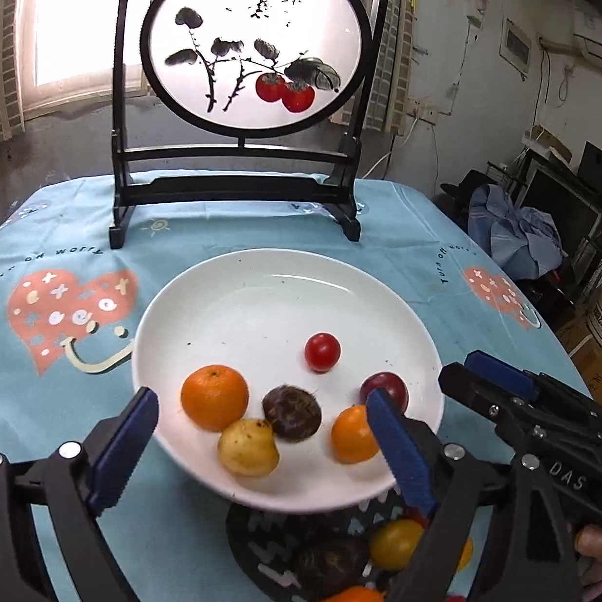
**Question:** how far away is the white plate from the camera in this shot
**Answer:** 28.8 centimeters

**Question:** Give your best guess for how wide the red tomato near 322,349 is.
**Answer:** 2.9 centimeters

**Question:** Which of the red tomato near 322,349 and the dark brown fruit near 292,411 is at the front, depth-wise?
**Answer:** The dark brown fruit

**Question:** Roughly how far is the white plate near 246,310 from the red tomato near 322,349 in the actual scene?
**Answer:** 8.9 centimeters

